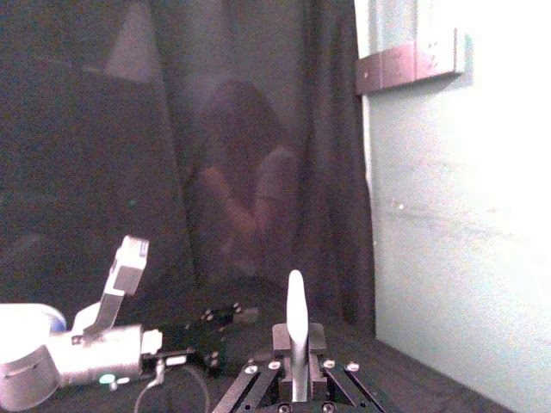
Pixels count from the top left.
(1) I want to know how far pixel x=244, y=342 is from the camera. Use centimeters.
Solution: 62.5 cm
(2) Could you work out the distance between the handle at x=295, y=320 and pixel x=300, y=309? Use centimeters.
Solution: 0.6 cm
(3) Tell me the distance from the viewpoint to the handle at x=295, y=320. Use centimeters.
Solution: 14.7 cm
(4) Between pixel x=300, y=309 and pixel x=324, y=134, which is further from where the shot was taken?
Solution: pixel x=324, y=134
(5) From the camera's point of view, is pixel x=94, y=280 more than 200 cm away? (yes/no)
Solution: no
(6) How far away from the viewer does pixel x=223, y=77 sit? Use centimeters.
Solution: 81.2 cm
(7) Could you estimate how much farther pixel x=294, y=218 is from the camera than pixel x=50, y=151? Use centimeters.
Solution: 24.5 cm
